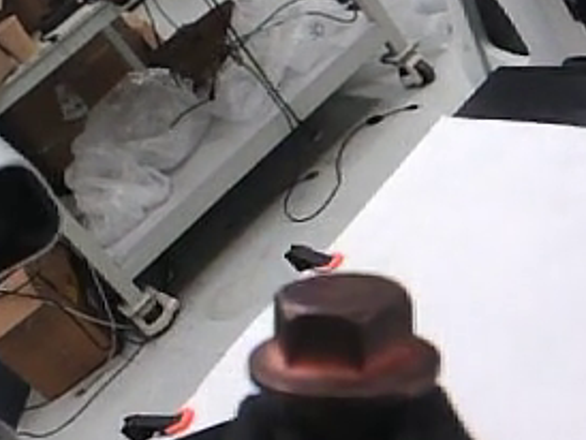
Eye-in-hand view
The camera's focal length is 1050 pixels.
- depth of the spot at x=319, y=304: 0.11 metres
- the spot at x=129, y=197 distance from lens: 2.89 metres
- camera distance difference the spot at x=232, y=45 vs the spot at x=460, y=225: 2.30 metres
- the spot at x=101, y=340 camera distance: 2.79 metres
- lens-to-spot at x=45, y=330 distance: 2.73 metres
